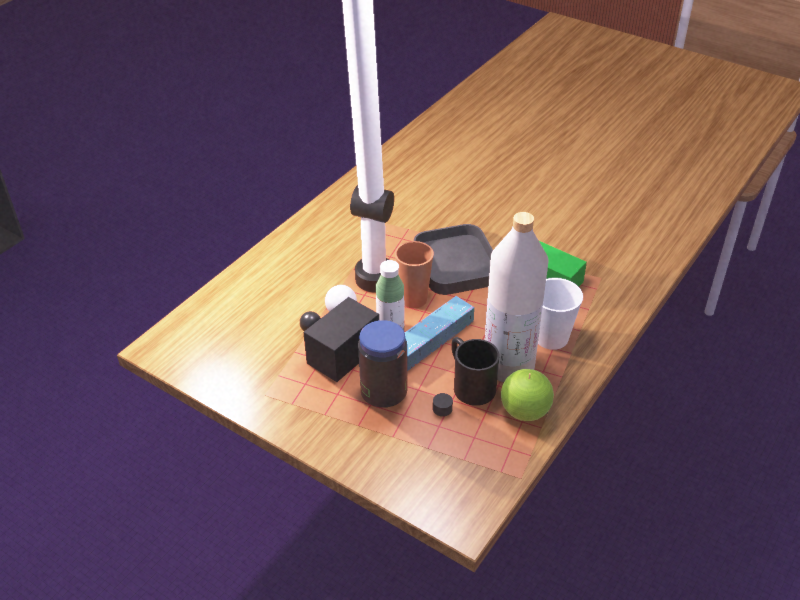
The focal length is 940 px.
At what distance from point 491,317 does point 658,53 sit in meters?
1.23

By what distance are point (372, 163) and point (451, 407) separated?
0.42 m

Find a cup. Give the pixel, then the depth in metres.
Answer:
[558, 320], 1.565 metres

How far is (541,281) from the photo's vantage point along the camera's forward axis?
56.51 inches

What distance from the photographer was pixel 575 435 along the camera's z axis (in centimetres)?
255.3

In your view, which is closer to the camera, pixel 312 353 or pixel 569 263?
pixel 312 353

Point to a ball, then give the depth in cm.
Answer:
[308,319], 163.3 cm

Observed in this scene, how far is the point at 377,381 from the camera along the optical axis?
1482 millimetres

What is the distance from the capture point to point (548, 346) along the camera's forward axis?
162.1 centimetres

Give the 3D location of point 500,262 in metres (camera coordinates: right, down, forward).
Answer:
(0.152, -0.057, 1.421)

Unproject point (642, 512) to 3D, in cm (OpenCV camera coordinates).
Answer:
(61.0, 53.5, 236.9)

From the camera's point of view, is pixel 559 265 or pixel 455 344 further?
pixel 559 265

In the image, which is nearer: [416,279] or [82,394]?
[416,279]

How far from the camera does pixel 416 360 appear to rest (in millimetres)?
1594

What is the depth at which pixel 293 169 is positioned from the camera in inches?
137.61

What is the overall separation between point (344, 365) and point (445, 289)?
10.53 inches

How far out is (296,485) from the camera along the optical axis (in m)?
2.44

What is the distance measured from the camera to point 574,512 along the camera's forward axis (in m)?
2.37

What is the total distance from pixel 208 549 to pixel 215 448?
1.028 ft
